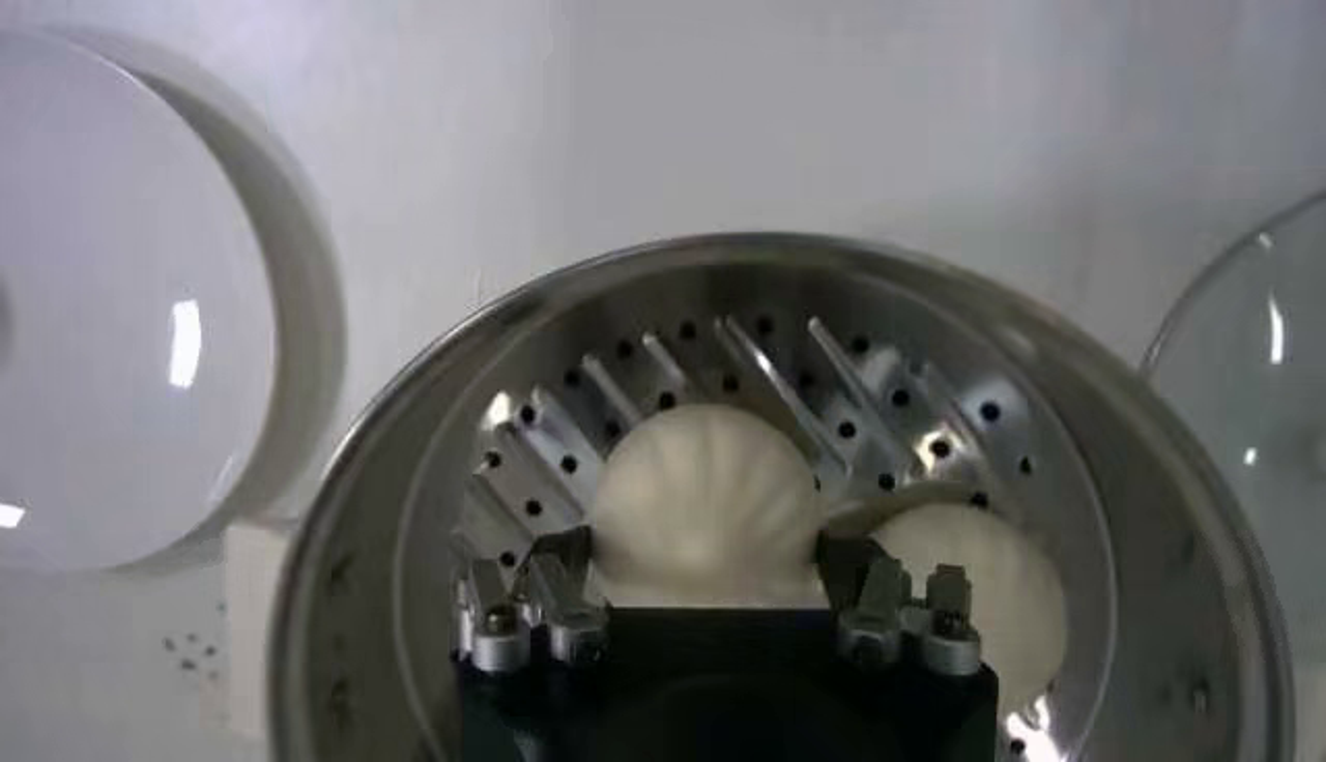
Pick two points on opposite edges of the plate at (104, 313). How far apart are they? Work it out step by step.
Actual size: about 28.9 cm
Edges: (138, 81), (138, 558)
Size in the image = 558 - 81 = 477 px
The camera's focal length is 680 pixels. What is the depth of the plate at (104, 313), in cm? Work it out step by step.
Distance = focal length * actual size / size in the image = 680 * 28.9 / 477 = 41.2 cm
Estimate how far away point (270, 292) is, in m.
0.39
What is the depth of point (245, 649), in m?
0.23
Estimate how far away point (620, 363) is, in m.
0.26
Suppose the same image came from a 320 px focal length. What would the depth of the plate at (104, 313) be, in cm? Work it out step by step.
Distance = focal length * actual size / size in the image = 320 * 28.9 / 477 = 19.4 cm
